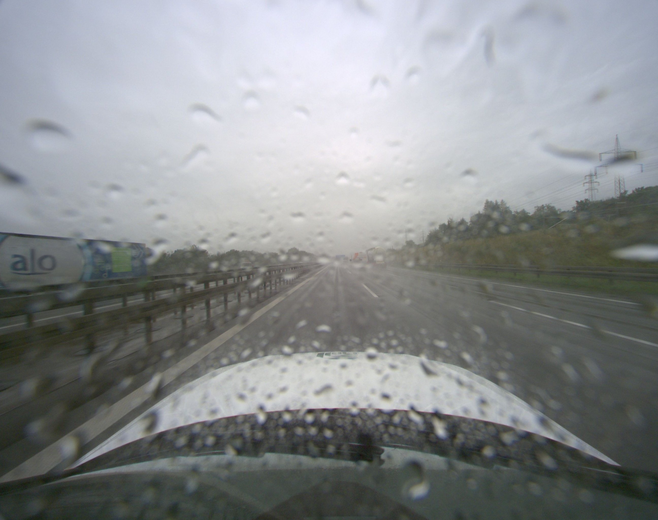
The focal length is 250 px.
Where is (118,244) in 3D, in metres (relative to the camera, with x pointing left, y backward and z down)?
(17.69, -20.28, -1.14)

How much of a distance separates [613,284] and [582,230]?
12.4 metres

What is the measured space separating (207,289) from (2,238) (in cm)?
1509

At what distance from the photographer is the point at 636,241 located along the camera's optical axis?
1463 cm

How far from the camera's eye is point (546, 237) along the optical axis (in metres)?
23.1

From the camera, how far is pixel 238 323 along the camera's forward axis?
6.00 meters

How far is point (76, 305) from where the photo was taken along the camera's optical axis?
4.12 meters

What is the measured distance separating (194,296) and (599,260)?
21521 mm

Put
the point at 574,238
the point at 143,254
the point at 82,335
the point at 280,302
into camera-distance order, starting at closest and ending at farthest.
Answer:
1. the point at 82,335
2. the point at 280,302
3. the point at 574,238
4. the point at 143,254

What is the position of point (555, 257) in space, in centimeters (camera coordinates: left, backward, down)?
(-1647, -1832, -10)

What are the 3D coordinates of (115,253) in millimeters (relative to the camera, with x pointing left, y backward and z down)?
(17685, -19988, -443)

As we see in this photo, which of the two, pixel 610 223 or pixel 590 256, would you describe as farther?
pixel 610 223

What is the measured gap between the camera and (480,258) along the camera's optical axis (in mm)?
28664

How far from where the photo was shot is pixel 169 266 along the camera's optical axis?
42.3 metres

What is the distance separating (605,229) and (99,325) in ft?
89.6

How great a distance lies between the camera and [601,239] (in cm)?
1644

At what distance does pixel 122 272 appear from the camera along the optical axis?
67.1ft

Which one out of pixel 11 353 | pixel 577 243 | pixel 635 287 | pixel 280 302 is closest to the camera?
pixel 11 353

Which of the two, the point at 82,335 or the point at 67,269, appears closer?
the point at 82,335

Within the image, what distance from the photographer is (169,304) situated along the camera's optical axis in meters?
5.99

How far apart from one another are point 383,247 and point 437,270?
16.4 metres

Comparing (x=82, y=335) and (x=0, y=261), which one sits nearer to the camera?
(x=82, y=335)

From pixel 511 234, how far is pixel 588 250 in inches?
381
